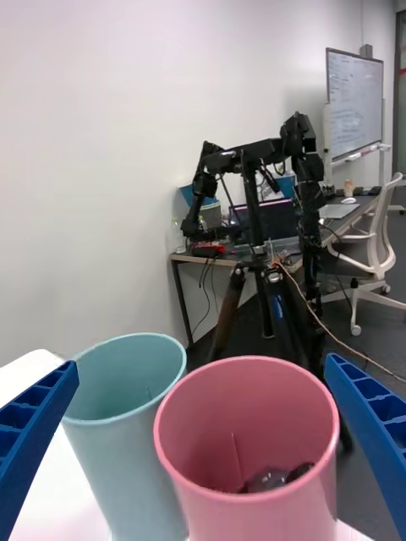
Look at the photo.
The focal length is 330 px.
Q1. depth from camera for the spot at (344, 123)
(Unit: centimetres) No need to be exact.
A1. Roughly 313 cm.

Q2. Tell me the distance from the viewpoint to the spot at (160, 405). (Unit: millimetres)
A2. Roughly 326 mm from the viewpoint.

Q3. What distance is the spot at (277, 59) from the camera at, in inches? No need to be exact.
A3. Maybe 101 in.

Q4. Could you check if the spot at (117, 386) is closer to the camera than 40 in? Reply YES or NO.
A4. YES.

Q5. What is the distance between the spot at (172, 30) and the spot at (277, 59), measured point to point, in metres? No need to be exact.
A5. They're about 1.15 m apart.

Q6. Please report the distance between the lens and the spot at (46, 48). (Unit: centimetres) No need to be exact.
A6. Depth: 134 cm.

